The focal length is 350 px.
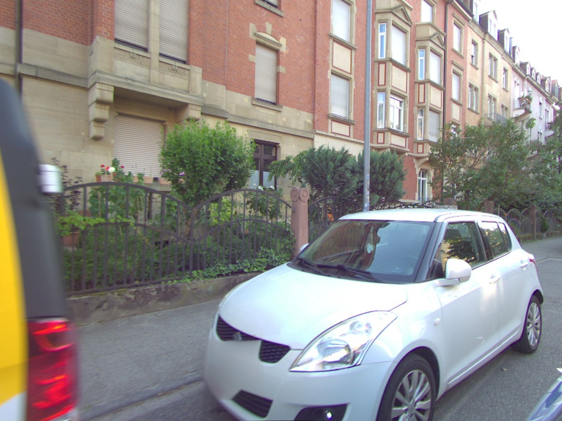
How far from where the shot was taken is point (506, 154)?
14.0 m

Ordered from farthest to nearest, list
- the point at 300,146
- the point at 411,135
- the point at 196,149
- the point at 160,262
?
the point at 411,135 > the point at 300,146 > the point at 160,262 > the point at 196,149

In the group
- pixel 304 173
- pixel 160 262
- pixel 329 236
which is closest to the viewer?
pixel 329 236

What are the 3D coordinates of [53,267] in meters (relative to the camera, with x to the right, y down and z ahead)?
(-2.64, 0.64, 4.12)

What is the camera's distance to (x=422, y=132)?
836 inches

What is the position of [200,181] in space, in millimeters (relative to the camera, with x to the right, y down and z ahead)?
(-1195, -416, 5223)

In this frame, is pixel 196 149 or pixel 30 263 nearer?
pixel 30 263

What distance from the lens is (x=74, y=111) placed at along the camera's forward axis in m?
9.05

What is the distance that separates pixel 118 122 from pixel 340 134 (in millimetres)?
9591

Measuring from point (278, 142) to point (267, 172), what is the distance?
4.07 ft

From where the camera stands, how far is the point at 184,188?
209 inches

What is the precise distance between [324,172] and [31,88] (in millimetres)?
6514

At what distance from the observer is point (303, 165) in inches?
298

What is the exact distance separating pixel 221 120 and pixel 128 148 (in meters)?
6.05

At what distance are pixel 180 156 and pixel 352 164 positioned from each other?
3.76 metres

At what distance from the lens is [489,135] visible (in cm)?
1459

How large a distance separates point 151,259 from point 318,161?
3.81 metres

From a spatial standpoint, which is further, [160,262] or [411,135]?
[411,135]

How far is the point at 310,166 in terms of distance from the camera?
7334 millimetres

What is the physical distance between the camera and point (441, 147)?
14602mm

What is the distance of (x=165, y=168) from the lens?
508 cm

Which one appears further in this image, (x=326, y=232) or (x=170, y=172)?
(x=170, y=172)

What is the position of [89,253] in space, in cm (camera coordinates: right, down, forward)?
(-235, 50, 436)
